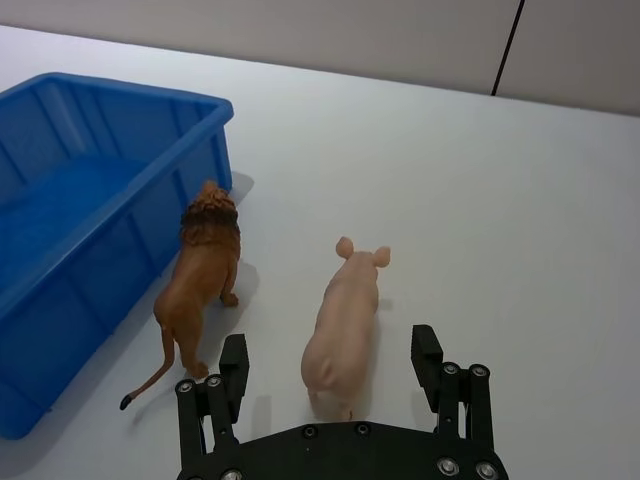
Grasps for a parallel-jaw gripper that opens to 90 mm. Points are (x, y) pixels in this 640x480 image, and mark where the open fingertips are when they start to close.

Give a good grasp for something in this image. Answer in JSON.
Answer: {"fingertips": [[165, 276], [251, 273]]}

